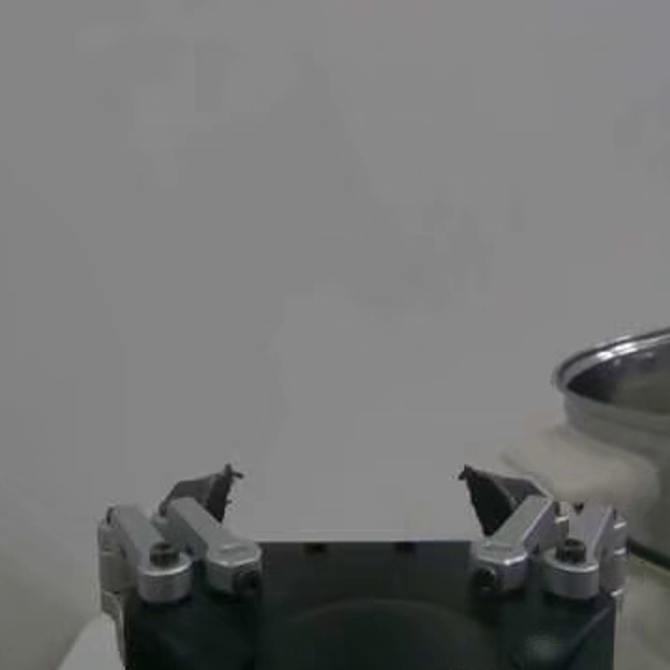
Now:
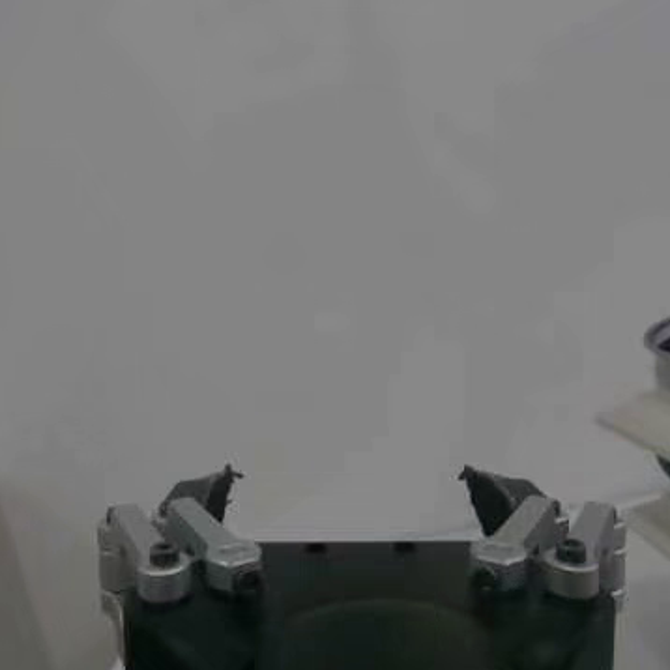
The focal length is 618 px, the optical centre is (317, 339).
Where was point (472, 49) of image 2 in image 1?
[407, 83]
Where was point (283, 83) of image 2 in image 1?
[222, 112]
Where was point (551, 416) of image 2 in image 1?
[486, 441]
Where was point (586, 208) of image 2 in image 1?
[519, 239]
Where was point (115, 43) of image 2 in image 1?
[52, 69]
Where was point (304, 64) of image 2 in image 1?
[242, 94]
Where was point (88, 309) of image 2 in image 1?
[24, 334]
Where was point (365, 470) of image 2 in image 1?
[304, 496]
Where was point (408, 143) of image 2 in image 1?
[346, 173]
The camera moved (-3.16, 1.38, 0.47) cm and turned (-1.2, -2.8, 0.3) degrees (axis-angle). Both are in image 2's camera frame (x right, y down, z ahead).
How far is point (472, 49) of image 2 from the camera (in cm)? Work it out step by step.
Same point in image 1: (407, 83)
Lens distortion: small
With the camera's turn undone = (407, 83) rotated by (1.2, 2.8, -0.3) degrees = (438, 65)
Disparity in x = 438 - 472 = -34 px
Pixels from centre = 438 - 317 = 121 px
Depth = (focal length · move right - pixels from centre · move ahead) / disparity = (618 · (-3.16) - 121 · 0.47) / (-34) = (-1952.88 - 56.87) / (-34) = -2009.75 / (-34) = 59.1 cm
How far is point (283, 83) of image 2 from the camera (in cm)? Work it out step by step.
Same point in image 1: (222, 112)
Lens distortion: small
With the camera's turn undone = (222, 112) rotated by (1.2, 2.8, -0.3) degrees = (251, 99)
Disparity in x = 251 - 283 = -32 px
Pixels from centre = 251 - 317 = -66 px
Depth = (focal length · move right - pixels from centre · move ahead) / disparity = (618 · (-3.16) - (-66) · 0.47) / (-32) = (-1952.88 - (-31.02)) / (-32) = -1921.86 / (-32) = 60.1 cm
